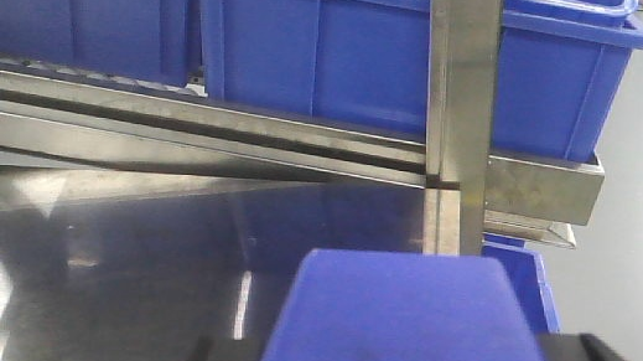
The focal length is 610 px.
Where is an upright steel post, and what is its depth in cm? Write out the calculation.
Pixel: (465, 57)
Endpoints: (429, 91), (493, 94)
Apparent size = √((493 - 429)² + (94 - 91)²) = 64 px
True size ≈ 6.0 cm
Depth = focal length · true size / apparent size = 610 · 6.0 / 64 = 57.2 cm
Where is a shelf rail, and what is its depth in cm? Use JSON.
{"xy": [249, 133], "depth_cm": 67.2}
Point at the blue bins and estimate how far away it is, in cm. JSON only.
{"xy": [336, 45], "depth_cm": 64.0}
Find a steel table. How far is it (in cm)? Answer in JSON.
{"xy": [113, 307], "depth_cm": 45.6}
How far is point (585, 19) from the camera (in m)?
0.607
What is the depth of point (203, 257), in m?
0.514
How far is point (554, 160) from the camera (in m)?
0.668
